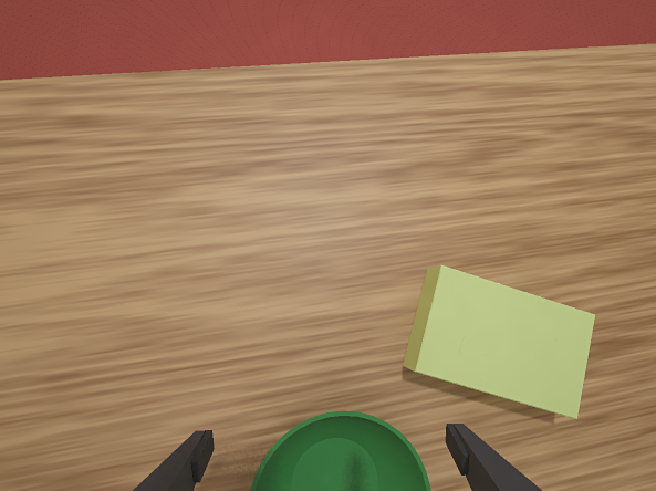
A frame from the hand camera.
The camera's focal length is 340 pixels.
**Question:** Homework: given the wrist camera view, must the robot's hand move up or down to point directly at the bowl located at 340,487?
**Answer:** Down

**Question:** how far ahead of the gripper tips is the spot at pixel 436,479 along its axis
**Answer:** 11.4 centimetres

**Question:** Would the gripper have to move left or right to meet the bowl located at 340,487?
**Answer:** Right

